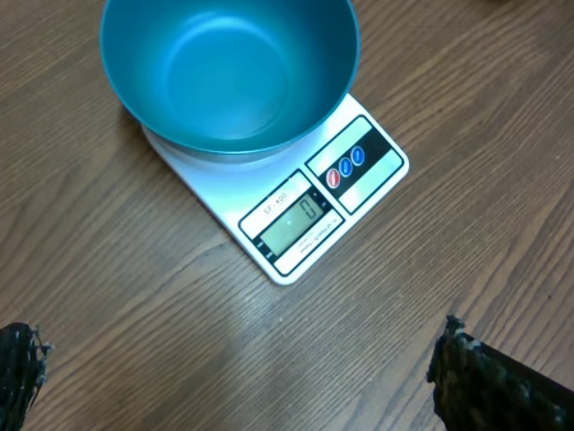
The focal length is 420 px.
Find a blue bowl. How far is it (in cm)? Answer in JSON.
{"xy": [232, 42], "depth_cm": 33.2}
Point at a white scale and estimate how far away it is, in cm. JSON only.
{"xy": [288, 200], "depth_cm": 32.4}
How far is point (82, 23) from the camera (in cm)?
37.9
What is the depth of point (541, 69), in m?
0.39
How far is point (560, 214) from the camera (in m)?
0.35
